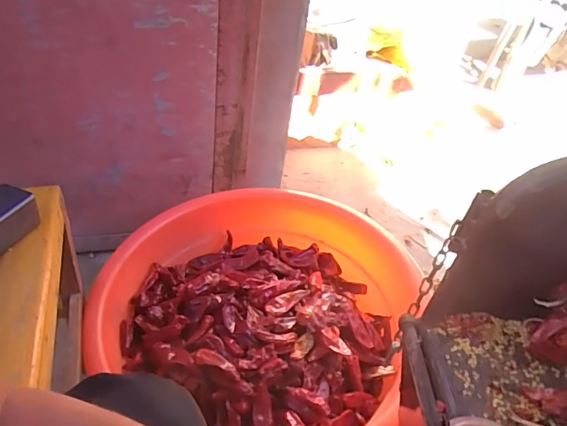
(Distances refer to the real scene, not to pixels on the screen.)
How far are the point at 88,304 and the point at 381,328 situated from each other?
0.529 metres

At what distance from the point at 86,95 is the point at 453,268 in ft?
2.321

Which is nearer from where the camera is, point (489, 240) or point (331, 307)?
point (489, 240)

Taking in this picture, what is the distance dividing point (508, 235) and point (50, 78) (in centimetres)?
77.2

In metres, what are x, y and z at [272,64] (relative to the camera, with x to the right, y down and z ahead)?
(-0.024, -0.316, 0.937)

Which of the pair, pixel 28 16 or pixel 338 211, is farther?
pixel 338 211

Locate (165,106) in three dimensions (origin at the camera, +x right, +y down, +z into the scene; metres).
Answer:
(-0.238, -0.213, 0.868)

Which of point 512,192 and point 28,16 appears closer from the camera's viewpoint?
point 512,192

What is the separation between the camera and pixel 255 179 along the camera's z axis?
1.207 meters

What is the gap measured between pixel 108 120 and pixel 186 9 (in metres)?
0.265

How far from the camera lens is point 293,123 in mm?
1418

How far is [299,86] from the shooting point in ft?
4.294

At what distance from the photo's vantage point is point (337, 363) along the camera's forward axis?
2.391 feet

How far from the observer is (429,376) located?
443 mm

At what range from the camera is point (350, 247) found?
0.910 metres

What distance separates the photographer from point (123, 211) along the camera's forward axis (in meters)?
1.008

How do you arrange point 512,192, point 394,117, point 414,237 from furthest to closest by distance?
1. point 394,117
2. point 414,237
3. point 512,192

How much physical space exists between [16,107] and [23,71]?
0.080 m

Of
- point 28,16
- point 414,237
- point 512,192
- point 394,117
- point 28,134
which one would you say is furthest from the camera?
point 394,117

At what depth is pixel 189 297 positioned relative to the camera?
799 mm

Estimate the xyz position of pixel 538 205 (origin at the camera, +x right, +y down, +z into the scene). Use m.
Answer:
(0.215, -0.007, 0.382)

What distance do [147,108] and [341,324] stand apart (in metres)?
0.554

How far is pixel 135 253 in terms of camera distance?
0.815 m
